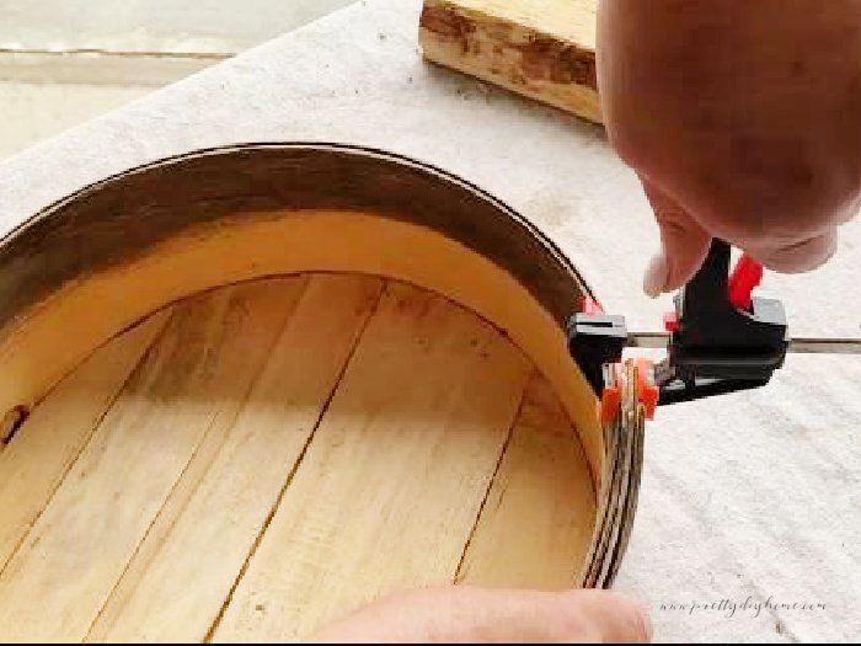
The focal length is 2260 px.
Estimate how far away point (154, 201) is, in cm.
146.7
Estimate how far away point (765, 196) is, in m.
1.130
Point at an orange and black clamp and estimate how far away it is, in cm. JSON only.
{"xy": [696, 336], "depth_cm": 124.9}
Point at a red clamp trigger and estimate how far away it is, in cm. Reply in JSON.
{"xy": [744, 282], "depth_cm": 125.6}
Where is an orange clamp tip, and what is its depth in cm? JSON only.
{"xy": [647, 388], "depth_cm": 128.1}
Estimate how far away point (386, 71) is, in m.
1.659
